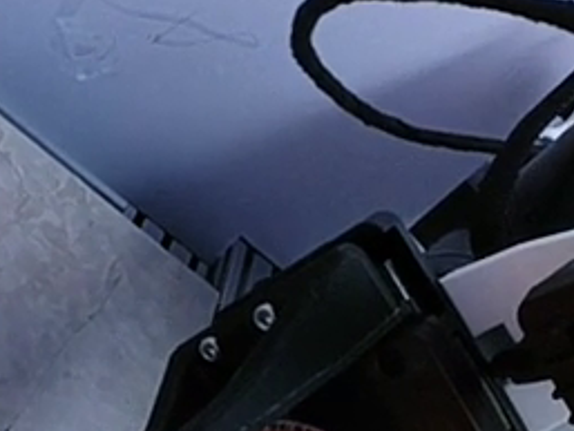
<question>How far does the spot at pixel [351, 284] lie from the point of view of this shot?
Options: 17.8 centimetres | 10.5 centimetres</question>
<answer>17.8 centimetres</answer>
<question>Next, the distance between the spot at pixel [43, 273] and the spot at pixel [322, 43].
Options: 19.5 centimetres | 28.1 centimetres | 13.6 centimetres</question>
<answer>28.1 centimetres</answer>
<question>Which is farther from the spot the photo was taken from, the spot at pixel [10, 302] or the spot at pixel [447, 23]?
Options: the spot at pixel [447, 23] | the spot at pixel [10, 302]</question>
<answer>the spot at pixel [447, 23]</answer>
<question>Estimate the distance from the camera to the spot at pixel [43, 273].
Options: 233.8 centimetres | 107.4 centimetres | 22.7 centimetres | 49.3 centimetres</question>
<answer>49.3 centimetres</answer>
<question>How far does the camera sit from the spot at pixel [320, 365]?
Options: 46.5 centimetres | 27.6 centimetres | 78.3 centimetres | 16.4 centimetres</question>
<answer>16.4 centimetres</answer>
<question>Is the spot at pixel [369, 320] located more distant from the camera compared to the spot at pixel [322, 43]?
Options: No | Yes</question>
<answer>No</answer>
